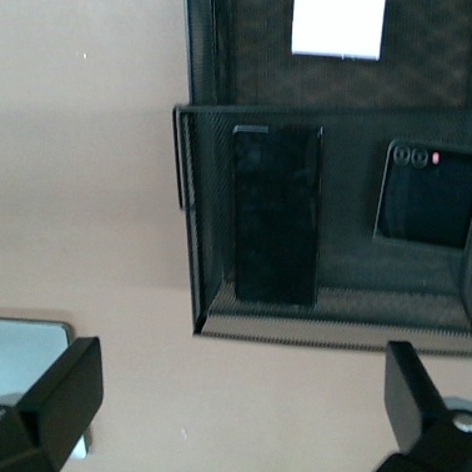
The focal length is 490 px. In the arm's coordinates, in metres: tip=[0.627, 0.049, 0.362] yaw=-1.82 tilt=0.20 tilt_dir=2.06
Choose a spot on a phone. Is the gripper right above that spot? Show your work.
Phone: at (279, 159)
Where the gripper would land: (307, 178)
Error right in the image ≈ -0.023 m
Error up in the image ≈ 0.016 m
Image right, in the arm's axes = (cos(yaw), sin(yaw)) = (cos(-1.82), sin(-1.82)) = (-0.247, -0.969)
Image up, in the arm's axes = (-sin(yaw), cos(yaw)) = (0.969, -0.247)
Move = error right × image right + error up × image up = -0.023 × (-0.247, -0.969) + 0.016 × (0.969, -0.247) = (0.021, 0.018) m
New position = tip + move = (0.627, 0.049) + (0.021, 0.018) = (0.648, 0.067) m
Length of the move = √(0.021² + 0.018²) = 0.028 m
Lined up (within 0.02 m)? 0.028 ≥ 0.02, so no
